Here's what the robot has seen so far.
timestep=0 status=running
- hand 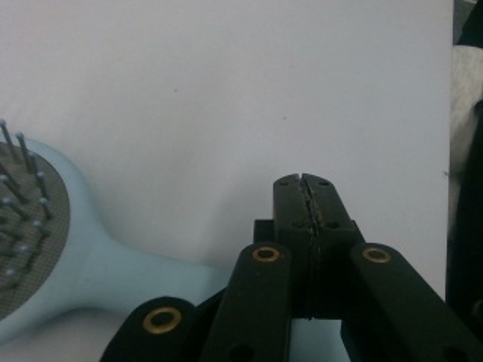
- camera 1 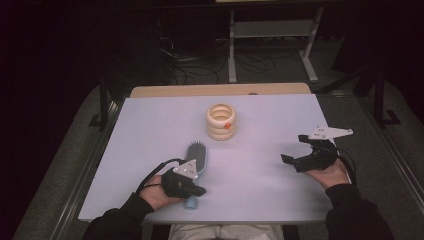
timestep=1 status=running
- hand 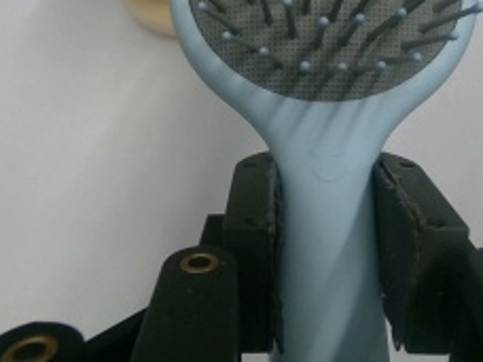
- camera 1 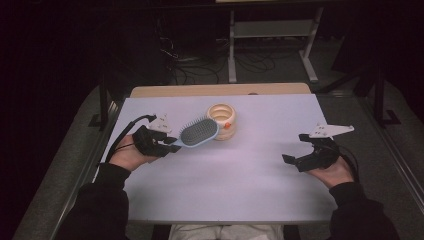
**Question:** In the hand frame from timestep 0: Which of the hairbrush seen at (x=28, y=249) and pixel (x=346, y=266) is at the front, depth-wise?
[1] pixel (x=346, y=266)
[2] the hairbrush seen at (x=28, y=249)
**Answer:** [1]

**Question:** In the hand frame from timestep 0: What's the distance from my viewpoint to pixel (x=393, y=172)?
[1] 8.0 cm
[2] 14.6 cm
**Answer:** [2]

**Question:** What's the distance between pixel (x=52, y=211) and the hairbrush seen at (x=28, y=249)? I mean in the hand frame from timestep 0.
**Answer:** 1.3 cm

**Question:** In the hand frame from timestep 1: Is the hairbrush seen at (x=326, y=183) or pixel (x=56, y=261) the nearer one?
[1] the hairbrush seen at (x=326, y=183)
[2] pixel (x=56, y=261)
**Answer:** [1]

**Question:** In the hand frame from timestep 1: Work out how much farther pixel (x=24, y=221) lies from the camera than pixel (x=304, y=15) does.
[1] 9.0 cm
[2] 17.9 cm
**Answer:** [2]

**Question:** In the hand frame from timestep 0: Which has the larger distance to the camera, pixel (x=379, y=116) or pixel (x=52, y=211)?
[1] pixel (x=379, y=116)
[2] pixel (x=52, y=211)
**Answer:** [1]

